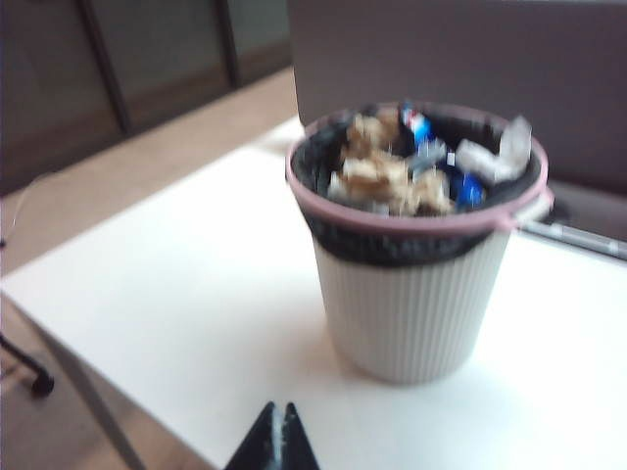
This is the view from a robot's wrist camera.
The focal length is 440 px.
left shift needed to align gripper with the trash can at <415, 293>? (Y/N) N
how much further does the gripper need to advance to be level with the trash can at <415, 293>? 26.2 centimetres
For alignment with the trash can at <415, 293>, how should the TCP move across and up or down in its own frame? right by 9.3 centimetres, then down by 18.1 centimetres
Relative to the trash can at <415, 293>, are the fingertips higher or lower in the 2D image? lower
